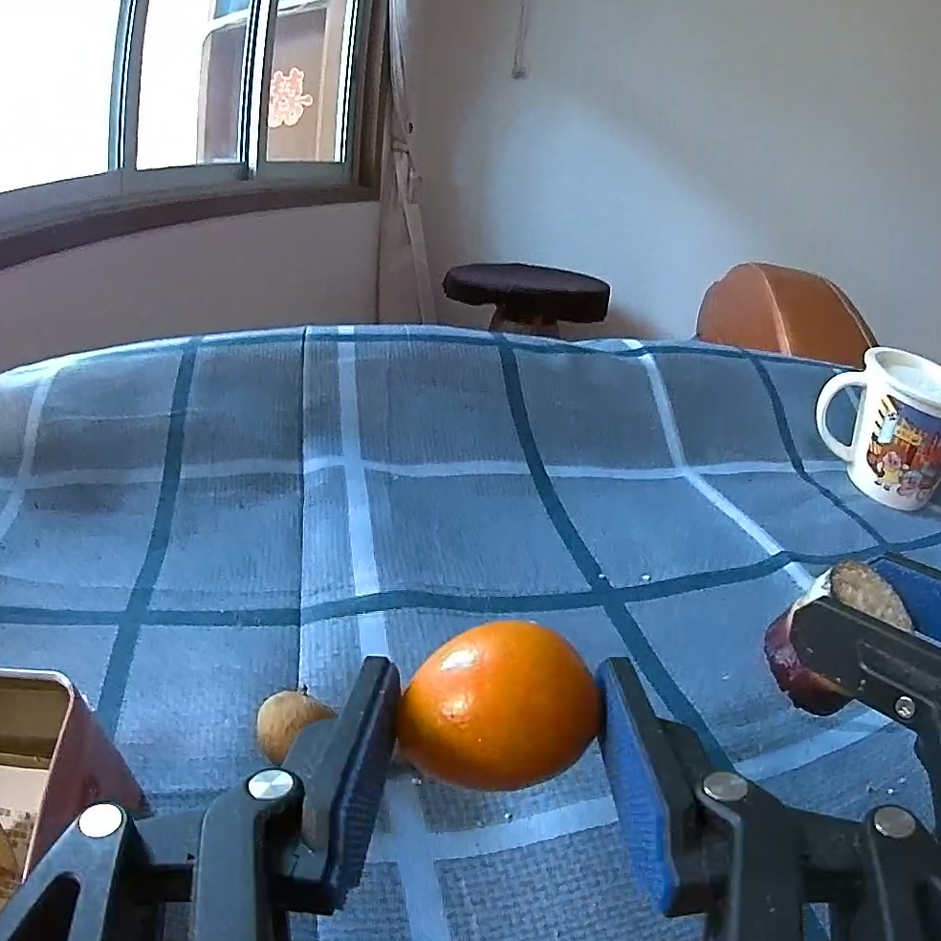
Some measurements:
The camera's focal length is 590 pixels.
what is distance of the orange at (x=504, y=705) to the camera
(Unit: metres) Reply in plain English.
Measured from the camera, the orange at (x=504, y=705) is 0.100 metres away.

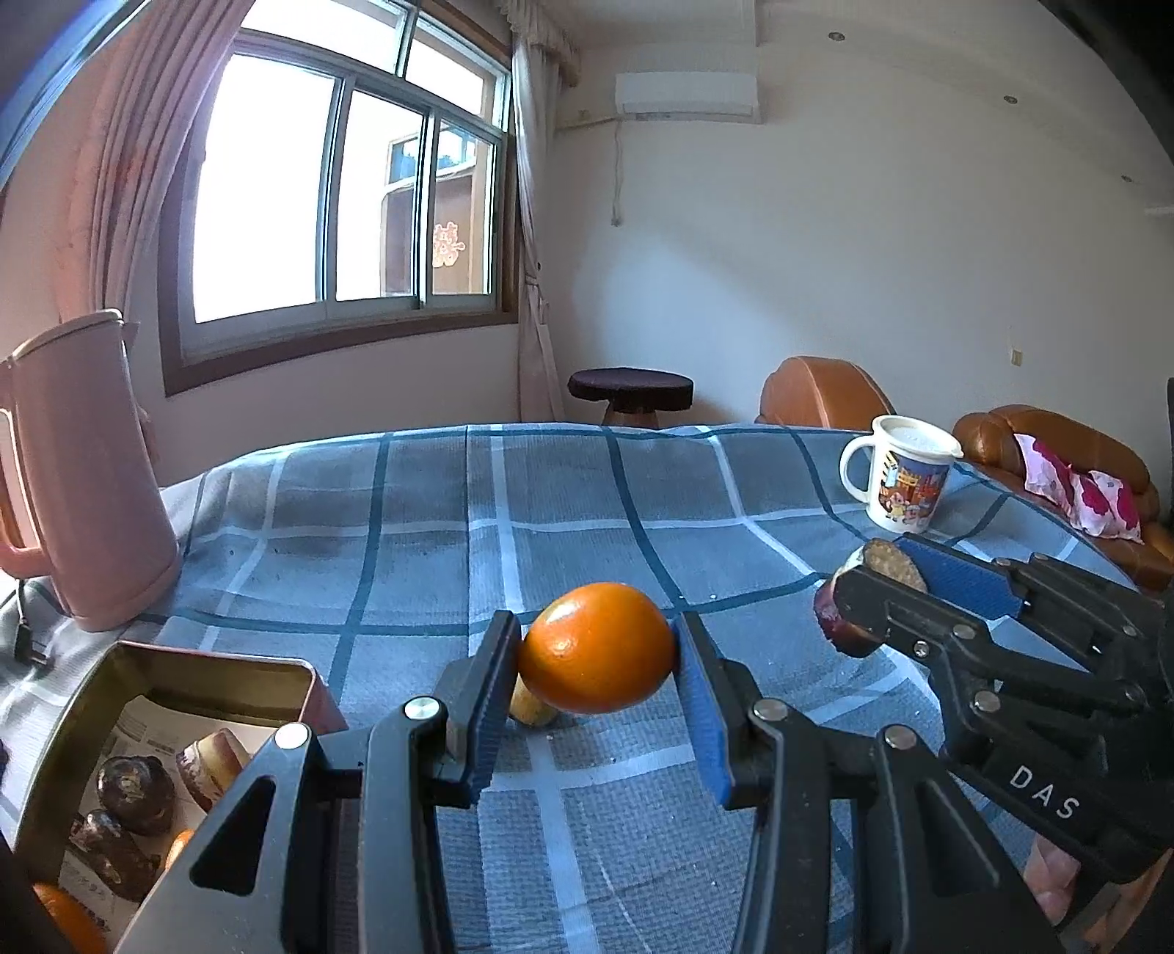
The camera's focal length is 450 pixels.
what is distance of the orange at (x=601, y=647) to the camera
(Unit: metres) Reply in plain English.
Measured from the camera, the orange at (x=601, y=647) is 0.100 metres away.

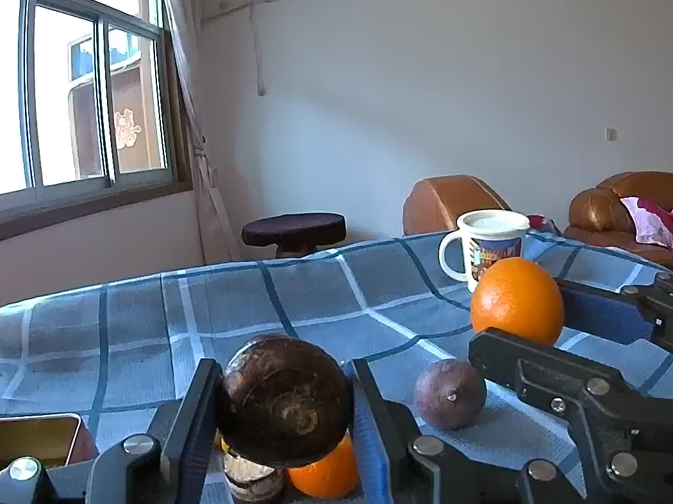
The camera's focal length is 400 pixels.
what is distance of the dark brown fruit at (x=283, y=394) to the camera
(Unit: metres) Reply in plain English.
Measured from the camera, the dark brown fruit at (x=283, y=394) is 0.100 metres away.

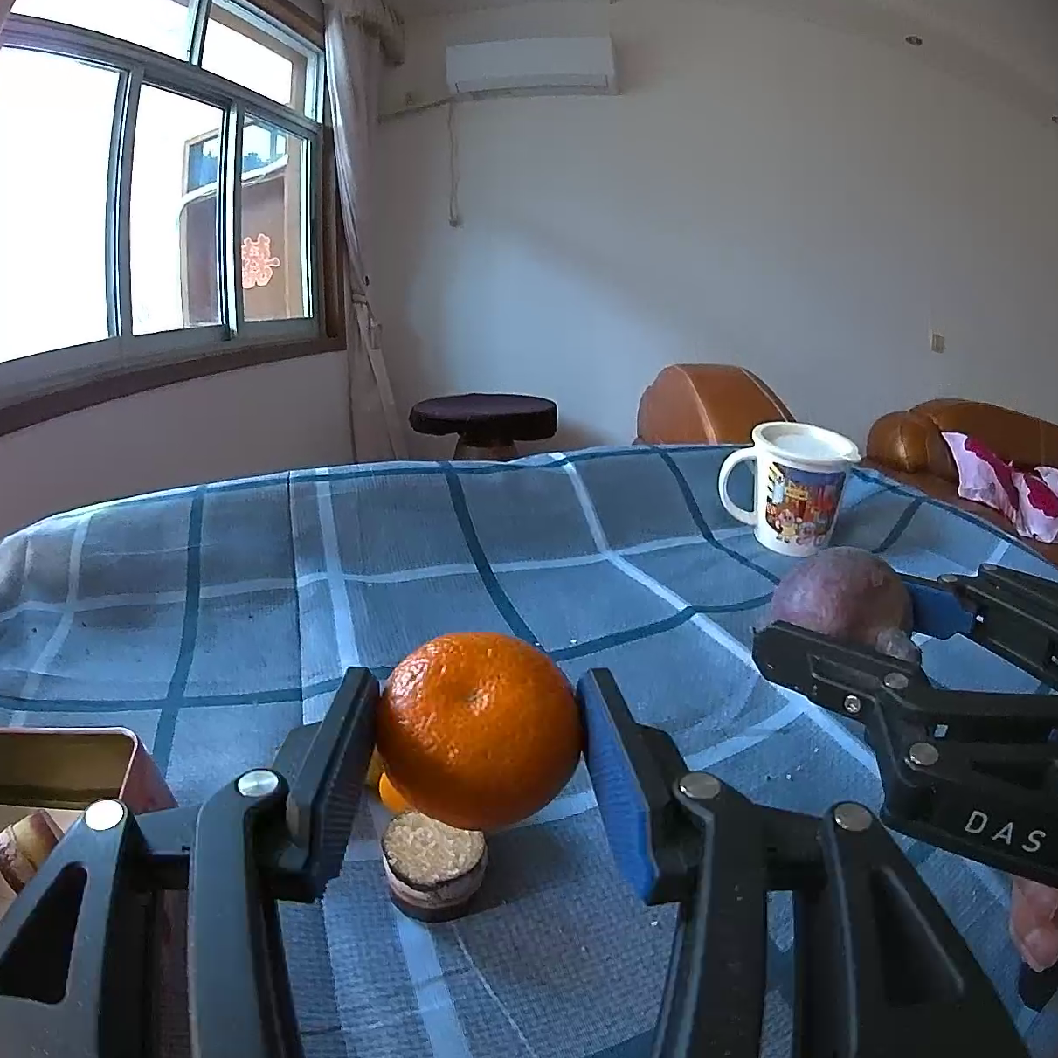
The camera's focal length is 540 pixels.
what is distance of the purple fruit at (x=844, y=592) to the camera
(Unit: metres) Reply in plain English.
Measured from the camera, the purple fruit at (x=844, y=592) is 0.123 metres away.

